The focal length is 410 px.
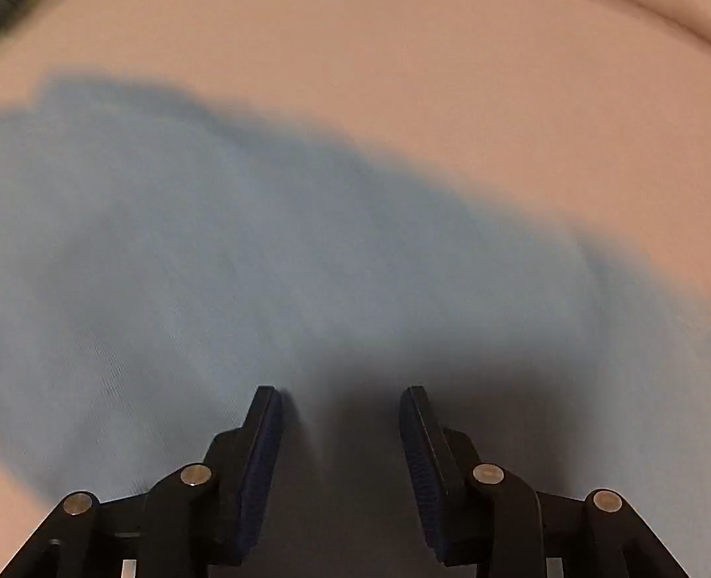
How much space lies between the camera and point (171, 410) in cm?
11.2

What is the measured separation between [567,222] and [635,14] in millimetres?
222

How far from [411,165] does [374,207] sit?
0.022 m

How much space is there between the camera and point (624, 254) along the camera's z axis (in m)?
0.123

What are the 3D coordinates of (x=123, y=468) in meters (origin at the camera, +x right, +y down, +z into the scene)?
(-0.072, 0.056, 0.104)

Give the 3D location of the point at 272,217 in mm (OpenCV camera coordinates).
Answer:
(-28, -24, 132)

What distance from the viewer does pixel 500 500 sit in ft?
0.223

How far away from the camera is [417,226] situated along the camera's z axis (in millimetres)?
130

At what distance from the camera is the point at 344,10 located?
0.612 feet

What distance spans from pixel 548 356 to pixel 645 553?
0.071m

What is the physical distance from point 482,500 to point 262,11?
0.813ft

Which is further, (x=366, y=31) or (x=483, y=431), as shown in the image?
(x=366, y=31)

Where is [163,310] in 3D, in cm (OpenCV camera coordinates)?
(-6.2, 0.7, 12.3)

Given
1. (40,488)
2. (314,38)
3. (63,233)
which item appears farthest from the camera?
(314,38)

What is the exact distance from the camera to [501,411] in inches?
4.33

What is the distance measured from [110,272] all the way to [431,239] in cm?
11.1

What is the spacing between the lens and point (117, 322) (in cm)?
12.0

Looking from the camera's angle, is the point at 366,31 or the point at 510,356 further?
the point at 366,31

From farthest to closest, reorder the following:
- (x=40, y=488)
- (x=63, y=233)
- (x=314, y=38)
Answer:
(x=314, y=38) → (x=63, y=233) → (x=40, y=488)

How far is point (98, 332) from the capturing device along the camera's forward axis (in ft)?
0.391

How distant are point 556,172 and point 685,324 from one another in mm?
76

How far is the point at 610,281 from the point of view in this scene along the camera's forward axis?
12.1 cm
